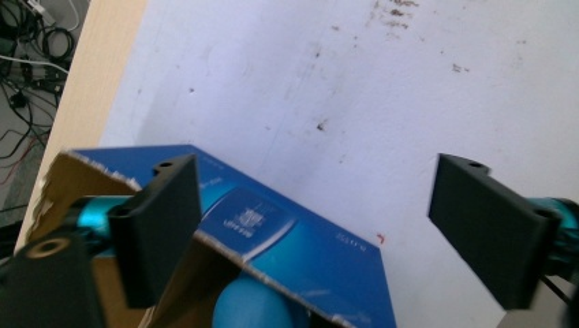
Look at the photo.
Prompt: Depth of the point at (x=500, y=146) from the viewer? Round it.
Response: About 11 inches.

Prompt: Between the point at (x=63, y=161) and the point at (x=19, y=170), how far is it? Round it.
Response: About 56 inches.

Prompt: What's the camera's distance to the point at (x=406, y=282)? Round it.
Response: About 13 inches.

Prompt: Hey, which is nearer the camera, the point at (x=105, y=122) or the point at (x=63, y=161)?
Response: The point at (x=63, y=161).

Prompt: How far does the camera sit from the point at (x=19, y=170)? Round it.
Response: About 48 inches.

